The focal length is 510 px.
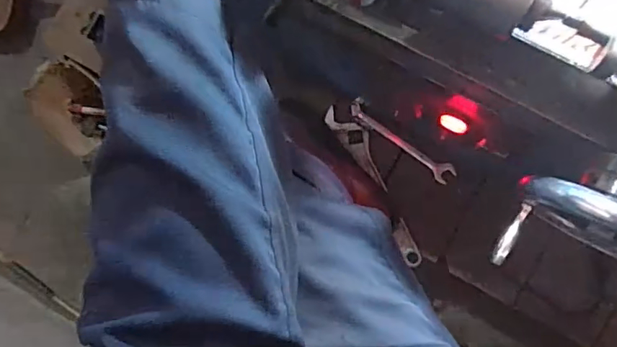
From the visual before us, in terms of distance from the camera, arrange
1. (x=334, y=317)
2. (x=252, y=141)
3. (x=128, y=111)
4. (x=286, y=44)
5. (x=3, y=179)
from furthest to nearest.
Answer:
(x=3, y=179) > (x=286, y=44) > (x=334, y=317) > (x=252, y=141) > (x=128, y=111)

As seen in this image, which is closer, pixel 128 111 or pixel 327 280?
pixel 128 111

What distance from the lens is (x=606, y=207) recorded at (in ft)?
1.157

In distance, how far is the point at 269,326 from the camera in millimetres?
261

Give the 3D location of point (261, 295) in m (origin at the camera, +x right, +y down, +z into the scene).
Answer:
(-0.024, 0.061, 0.258)

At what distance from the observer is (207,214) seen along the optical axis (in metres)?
0.251

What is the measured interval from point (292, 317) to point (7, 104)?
1424 millimetres

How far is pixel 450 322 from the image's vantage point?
98.1 centimetres

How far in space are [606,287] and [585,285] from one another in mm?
29

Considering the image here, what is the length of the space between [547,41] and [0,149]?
1.464 meters

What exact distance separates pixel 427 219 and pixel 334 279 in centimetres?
54.8

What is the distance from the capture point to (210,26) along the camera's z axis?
264mm

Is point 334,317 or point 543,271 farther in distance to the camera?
point 543,271

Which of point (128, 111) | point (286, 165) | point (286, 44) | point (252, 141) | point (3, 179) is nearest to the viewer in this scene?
point (128, 111)

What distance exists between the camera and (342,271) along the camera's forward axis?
34.1 centimetres

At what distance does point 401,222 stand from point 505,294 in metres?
0.199

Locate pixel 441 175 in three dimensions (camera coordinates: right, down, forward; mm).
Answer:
(217, 3, 838)

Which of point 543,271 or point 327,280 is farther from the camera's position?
point 543,271

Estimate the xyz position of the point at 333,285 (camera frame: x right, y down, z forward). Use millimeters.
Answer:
(16, 72, 332)

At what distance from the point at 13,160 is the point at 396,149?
112.9 cm

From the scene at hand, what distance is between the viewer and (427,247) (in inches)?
33.68

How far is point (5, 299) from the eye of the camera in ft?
4.582

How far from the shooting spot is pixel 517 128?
0.539 m
